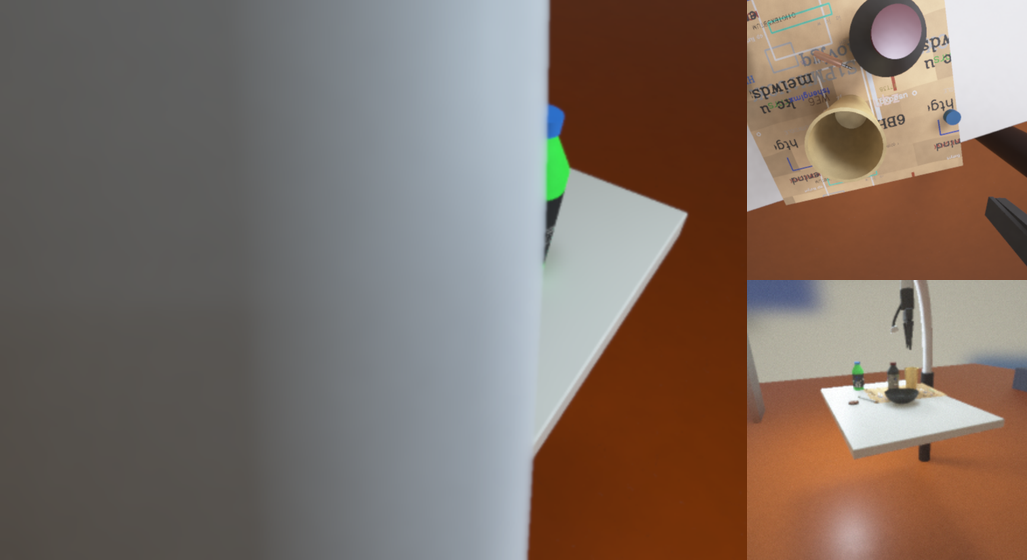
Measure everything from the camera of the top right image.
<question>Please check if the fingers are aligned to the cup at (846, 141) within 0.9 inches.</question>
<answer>No</answer>
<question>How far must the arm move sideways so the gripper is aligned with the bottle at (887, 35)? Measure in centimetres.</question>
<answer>Right 1.5 centimetres</answer>
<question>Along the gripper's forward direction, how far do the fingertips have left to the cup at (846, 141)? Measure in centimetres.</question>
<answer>16.2 centimetres</answer>
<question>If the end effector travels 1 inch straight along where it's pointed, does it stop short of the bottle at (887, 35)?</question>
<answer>Yes</answer>
